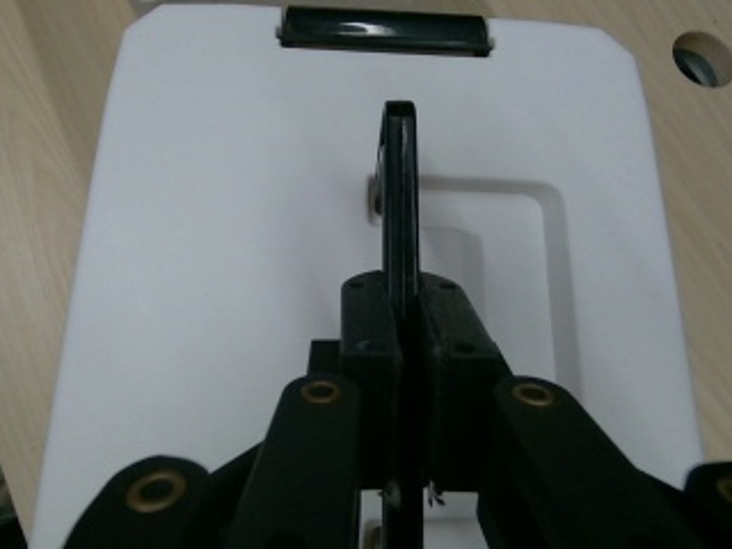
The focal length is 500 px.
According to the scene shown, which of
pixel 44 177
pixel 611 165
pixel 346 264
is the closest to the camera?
pixel 346 264

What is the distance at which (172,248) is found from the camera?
129mm

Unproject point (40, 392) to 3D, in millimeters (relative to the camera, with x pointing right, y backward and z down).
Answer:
(-170, -250, 61)

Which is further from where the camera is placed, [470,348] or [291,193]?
[291,193]

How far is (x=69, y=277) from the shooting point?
0.268 m

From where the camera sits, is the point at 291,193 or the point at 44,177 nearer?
the point at 291,193

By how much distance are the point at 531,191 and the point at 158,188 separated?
0.355 ft

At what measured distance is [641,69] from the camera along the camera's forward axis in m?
0.366

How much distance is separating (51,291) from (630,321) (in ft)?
0.906

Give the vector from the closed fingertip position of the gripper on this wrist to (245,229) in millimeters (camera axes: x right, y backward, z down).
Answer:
(-37, -20, -21)

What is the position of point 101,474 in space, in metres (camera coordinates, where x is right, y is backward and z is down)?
(-0.059, -0.108, 0.045)

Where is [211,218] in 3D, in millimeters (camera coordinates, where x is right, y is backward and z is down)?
(-42, -133, -15)

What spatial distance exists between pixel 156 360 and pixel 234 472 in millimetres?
62

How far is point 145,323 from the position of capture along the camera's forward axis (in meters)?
0.120

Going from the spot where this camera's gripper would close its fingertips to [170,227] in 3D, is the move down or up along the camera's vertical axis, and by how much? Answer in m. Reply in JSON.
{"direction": "up", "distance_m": 0.021}

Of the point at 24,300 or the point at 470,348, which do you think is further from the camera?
the point at 24,300

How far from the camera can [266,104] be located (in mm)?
149

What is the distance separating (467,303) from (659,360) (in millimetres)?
72

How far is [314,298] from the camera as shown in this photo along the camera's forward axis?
127 mm

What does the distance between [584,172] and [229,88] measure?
11.0cm

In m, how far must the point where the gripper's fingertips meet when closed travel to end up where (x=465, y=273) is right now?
0.038

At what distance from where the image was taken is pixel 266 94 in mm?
151

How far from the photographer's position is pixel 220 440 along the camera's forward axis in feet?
0.364

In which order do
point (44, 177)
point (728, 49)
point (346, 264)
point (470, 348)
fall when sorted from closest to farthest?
point (470, 348) < point (346, 264) < point (44, 177) < point (728, 49)

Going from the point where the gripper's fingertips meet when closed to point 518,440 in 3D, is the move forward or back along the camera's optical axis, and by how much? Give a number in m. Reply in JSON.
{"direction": "back", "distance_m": 0.050}

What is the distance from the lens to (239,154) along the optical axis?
0.142 m

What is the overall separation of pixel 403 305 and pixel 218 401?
0.052 m
